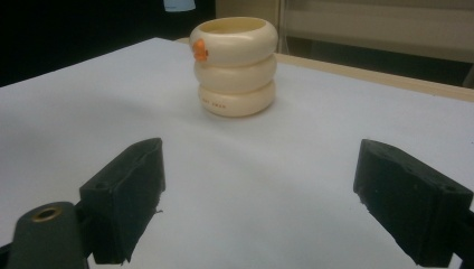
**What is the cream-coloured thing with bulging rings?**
It looks like a ribbed cup or container, though it could be a stack of rings.

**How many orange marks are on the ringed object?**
There is one orange mark on it.

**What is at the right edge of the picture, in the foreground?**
It is a dark gripper finger.

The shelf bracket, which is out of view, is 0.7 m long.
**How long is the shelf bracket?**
The shelf bracket is 0.7 m long.

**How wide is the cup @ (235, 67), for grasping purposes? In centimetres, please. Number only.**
9.4

